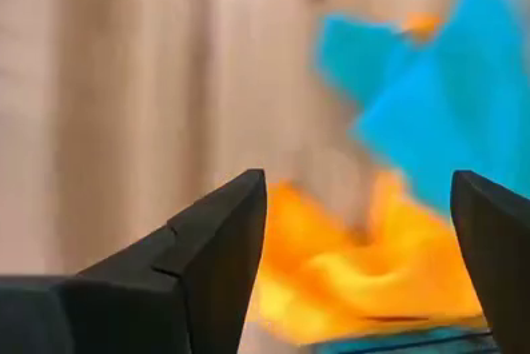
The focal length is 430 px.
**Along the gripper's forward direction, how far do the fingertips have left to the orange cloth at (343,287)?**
About 0.093 metres, forward only.

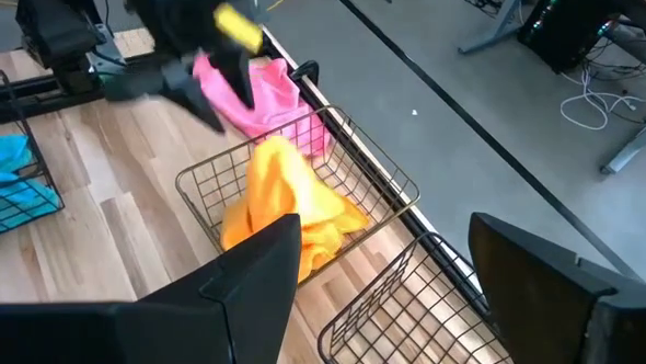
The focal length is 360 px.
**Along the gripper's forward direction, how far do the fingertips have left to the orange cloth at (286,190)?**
About 0.355 metres, forward only.

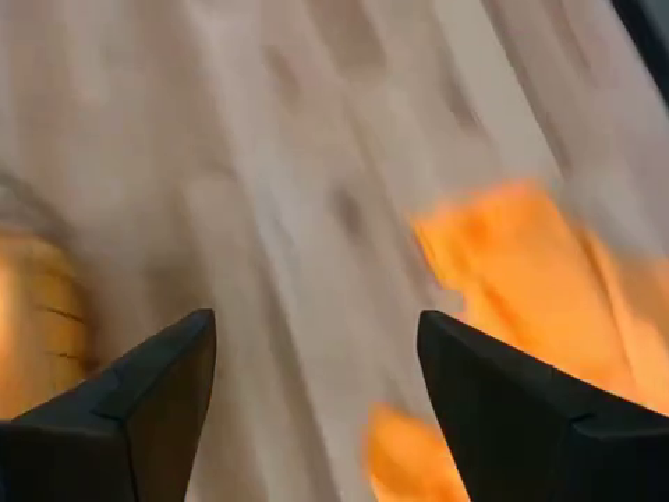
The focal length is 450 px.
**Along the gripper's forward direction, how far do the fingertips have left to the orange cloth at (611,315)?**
About 0.142 metres, forward only.

